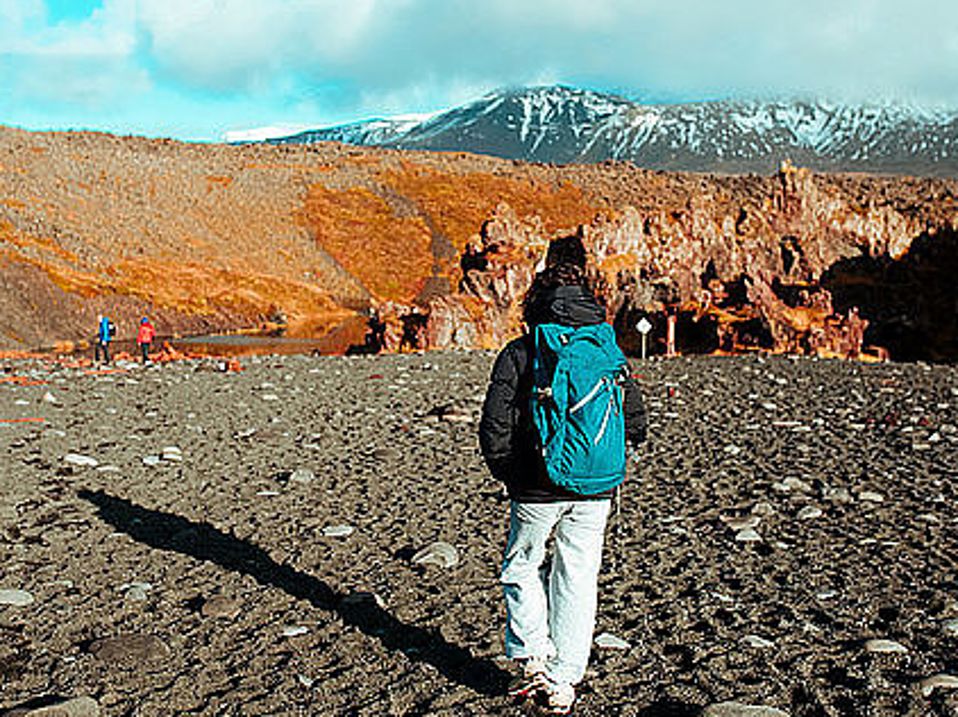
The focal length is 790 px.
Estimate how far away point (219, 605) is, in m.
6.633
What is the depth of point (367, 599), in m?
6.793
